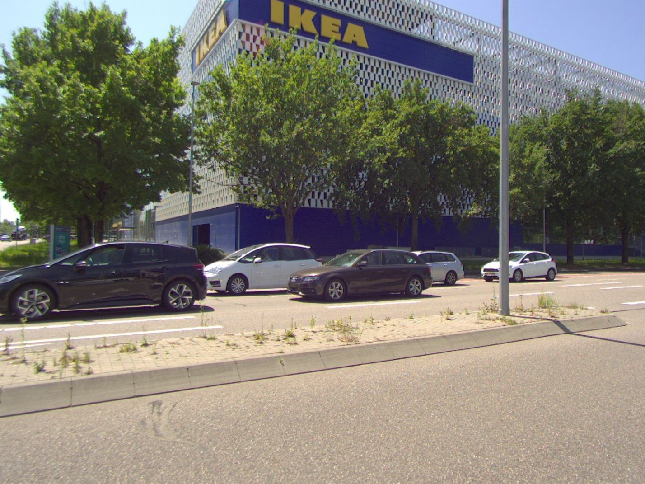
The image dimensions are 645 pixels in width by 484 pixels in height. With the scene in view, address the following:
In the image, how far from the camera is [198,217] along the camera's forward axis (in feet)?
167

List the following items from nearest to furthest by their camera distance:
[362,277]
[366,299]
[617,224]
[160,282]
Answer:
1. [160,282]
2. [366,299]
3. [362,277]
4. [617,224]

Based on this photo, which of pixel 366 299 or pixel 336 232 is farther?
pixel 336 232

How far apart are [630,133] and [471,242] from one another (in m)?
20.0

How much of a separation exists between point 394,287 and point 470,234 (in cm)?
4656

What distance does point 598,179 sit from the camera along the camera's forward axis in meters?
38.8

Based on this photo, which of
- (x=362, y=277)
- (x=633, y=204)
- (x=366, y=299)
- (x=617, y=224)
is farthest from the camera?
(x=617, y=224)

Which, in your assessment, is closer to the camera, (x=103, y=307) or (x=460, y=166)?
(x=103, y=307)

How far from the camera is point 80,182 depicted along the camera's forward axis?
88.9 feet

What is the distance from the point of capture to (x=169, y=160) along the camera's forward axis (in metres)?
25.3

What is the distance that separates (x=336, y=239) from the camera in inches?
1820

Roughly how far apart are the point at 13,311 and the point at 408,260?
9.93 metres

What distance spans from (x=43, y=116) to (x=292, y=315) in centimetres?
1976

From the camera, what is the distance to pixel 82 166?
75.6 feet

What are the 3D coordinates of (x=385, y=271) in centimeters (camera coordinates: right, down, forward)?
(186, 84, 1304)

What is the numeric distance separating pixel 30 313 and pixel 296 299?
582 centimetres

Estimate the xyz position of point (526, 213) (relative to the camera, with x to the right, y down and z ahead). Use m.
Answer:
(18.33, -2.44, 40.06)

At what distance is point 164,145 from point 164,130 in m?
0.80

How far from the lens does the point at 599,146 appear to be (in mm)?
44651

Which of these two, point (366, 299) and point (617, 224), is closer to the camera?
point (366, 299)

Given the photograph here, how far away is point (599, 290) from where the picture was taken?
14.1 m

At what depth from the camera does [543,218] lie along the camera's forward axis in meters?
44.8

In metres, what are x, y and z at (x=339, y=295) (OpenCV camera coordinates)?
(0.47, 1.44, 12.45)
